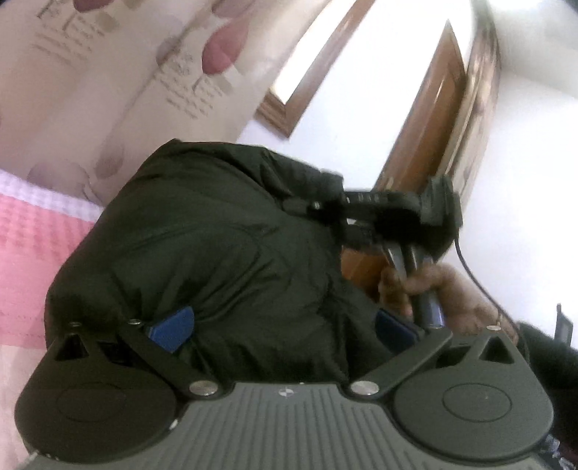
The distance from the camera to the brown wooden door at x=429, y=118 is 120.0 cm.
Between the point at x=517, y=297 and the curtain at x=115, y=82, the object deeper in the scene is the point at x=517, y=297.
Of the point at x=479, y=90 and the point at x=351, y=48, the more remote from the camera is the point at x=479, y=90.
In camera coordinates, the point at x=322, y=449 has a depth of 4.1 cm.
The camera sees the point at x=365, y=178 at a depth of 100.4 cm.
Measured from the camera, the point at x=445, y=223 is 25.1 cm away.
The depth of the point at x=307, y=81 is 63.5 cm.
